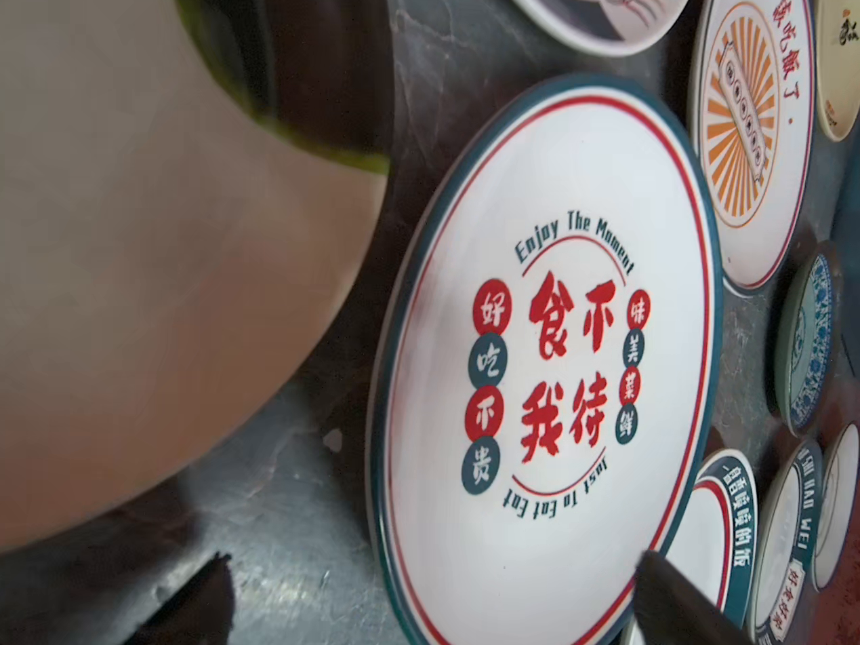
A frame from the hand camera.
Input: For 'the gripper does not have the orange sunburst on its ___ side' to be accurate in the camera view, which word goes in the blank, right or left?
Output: left
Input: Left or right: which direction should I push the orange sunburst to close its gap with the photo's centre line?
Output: left
